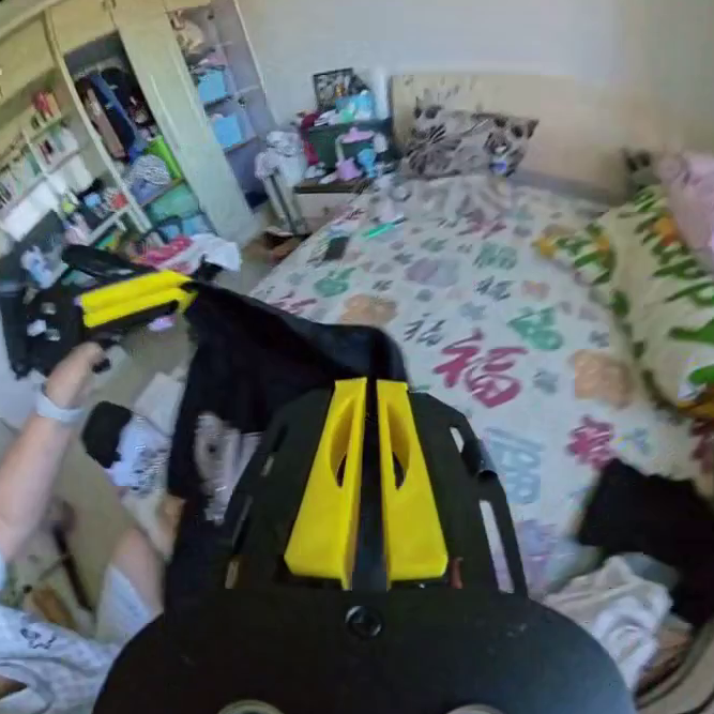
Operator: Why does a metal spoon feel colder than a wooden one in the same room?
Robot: Metal conducts heat away from your hand faster than wood does.
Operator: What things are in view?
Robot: Bed, pillows, dark cloth, grippers, open wardrobe, shelves, clothes
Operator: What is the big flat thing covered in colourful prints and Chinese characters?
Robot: It is a bed with a patterned sheet.
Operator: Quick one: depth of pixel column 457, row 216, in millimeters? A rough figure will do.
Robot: about 1186 millimetres
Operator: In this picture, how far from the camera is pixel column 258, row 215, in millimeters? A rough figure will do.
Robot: about 2643 millimetres
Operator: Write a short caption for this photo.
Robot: Black and yellow grippers hold up a dark cloth in a cluttered bedroom.
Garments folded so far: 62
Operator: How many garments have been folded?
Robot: 62 garments
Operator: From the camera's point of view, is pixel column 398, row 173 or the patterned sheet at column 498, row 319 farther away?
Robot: pixel column 398, row 173
